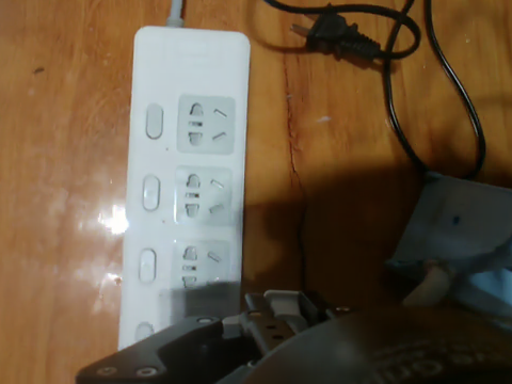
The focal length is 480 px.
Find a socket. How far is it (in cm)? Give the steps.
Position in the image: (206, 126)
Edges: (178, 123), (235, 126)
Size in the image = sqrt((235 - 178)^2 + (126 - 123)^2) = 57 px
Real size: about 3.3 cm
Distance from the camera = focal length * real size / size in the image = 480 * 3.3 / 57 = 27.8 cm
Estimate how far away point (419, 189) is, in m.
0.32
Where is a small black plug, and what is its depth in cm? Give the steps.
Position in the image: (334, 37)
Edges: (293, 25), (378, 44)
Size in the image = sqrt((378 - 293)^2 + (44 - 25)^2) = 87 px
Real size: about 5.6 cm
Distance from the camera = focal length * real size / size in the image = 480 * 5.6 / 87 = 30.9 cm
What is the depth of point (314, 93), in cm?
32.0
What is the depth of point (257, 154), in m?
0.32
